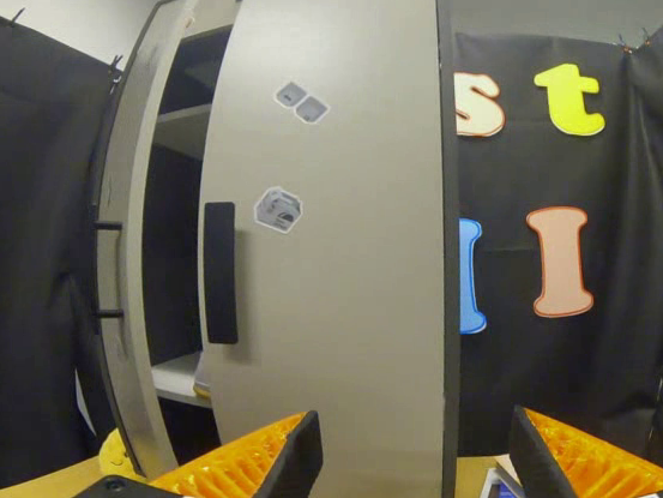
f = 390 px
Which sits closer to the camera, the surface at column 542, row 447 or the surface at column 168, row 351, in this frame?
the surface at column 542, row 447
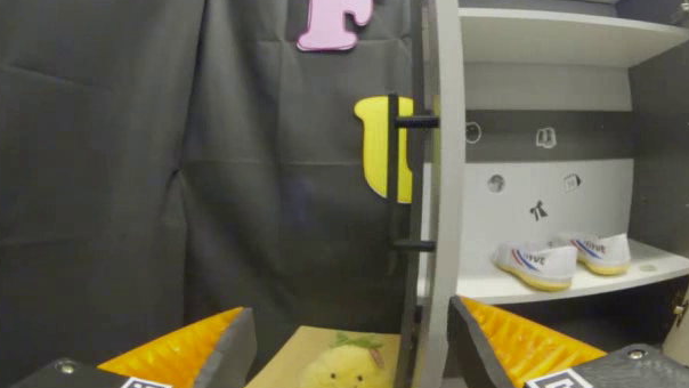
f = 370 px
Which sits closer to the camera, the surface at column 121, row 316 or the surface at column 268, row 261, in this frame?
the surface at column 121, row 316
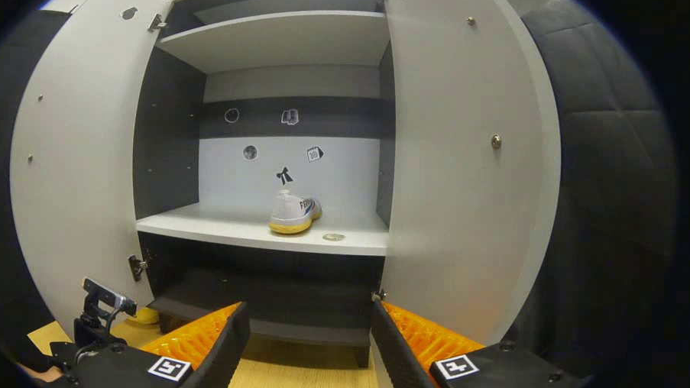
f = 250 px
Which sits closer to the camera, the surface at column 171, row 260 or the surface at column 399, row 174, in this frame?
the surface at column 399, row 174
